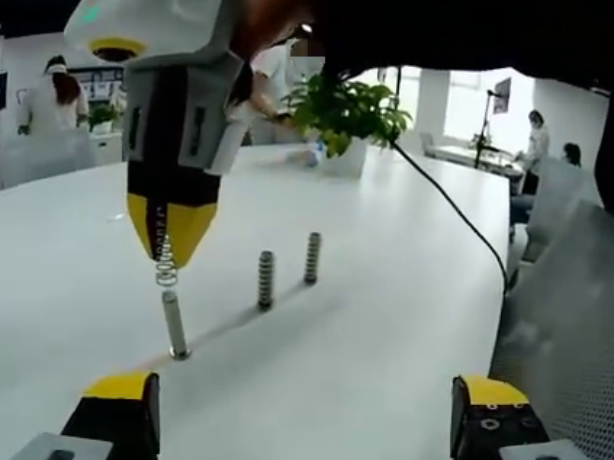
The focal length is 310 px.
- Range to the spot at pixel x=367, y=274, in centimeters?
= 37.2
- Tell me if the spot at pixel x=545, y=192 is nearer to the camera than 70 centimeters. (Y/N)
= N
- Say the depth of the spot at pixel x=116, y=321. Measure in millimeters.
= 241
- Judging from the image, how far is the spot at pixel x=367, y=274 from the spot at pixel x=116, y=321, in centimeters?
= 28.8
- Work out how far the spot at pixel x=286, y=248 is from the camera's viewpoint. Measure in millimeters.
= 421
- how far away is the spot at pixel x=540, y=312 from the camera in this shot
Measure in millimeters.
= 245
